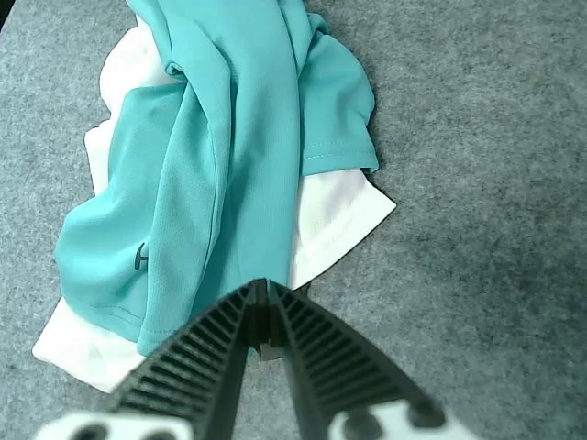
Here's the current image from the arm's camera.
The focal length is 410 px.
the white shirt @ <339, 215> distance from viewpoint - 10.0 inches.
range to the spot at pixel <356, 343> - 3.8 inches.
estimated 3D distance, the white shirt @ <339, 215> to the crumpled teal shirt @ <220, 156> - 3.2 inches.
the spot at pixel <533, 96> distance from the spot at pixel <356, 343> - 9.1 inches.
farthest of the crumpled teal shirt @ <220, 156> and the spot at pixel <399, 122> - The spot at pixel <399, 122>.
